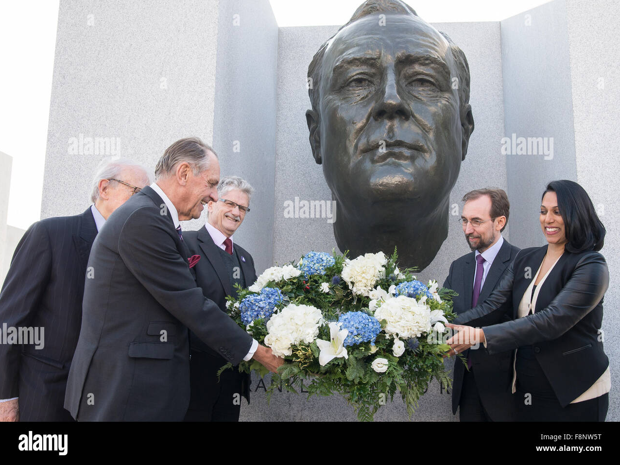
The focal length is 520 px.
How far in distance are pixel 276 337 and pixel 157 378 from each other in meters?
0.54

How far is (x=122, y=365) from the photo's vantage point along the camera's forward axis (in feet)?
6.94

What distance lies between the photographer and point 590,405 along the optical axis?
2.50 metres

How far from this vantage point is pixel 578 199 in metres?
2.66

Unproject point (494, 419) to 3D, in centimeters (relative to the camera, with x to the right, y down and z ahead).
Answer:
(100, 101, 280)

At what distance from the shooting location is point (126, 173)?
2.93 m

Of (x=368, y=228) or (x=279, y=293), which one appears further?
(x=368, y=228)

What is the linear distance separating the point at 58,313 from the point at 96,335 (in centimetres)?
46

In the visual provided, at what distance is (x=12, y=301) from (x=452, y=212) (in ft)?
13.5

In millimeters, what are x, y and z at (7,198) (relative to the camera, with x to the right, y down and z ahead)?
(-8845, -978, 15125)

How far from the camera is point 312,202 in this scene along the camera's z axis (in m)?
5.62

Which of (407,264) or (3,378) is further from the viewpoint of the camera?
(407,264)

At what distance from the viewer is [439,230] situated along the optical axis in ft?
14.2

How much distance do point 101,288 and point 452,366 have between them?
2200 mm

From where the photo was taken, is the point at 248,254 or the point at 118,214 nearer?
the point at 118,214

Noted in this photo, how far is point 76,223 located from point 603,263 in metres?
2.66

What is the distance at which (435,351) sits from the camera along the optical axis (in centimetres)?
237

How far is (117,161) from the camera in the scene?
9.78 ft

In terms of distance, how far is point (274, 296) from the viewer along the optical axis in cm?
261

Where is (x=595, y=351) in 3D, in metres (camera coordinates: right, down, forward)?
(1.41, 0.59, 2.56)

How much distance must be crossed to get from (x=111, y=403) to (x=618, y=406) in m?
3.12

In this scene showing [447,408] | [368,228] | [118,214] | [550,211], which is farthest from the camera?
[368,228]

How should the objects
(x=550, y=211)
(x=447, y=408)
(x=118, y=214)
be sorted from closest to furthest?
1. (x=118, y=214)
2. (x=550, y=211)
3. (x=447, y=408)
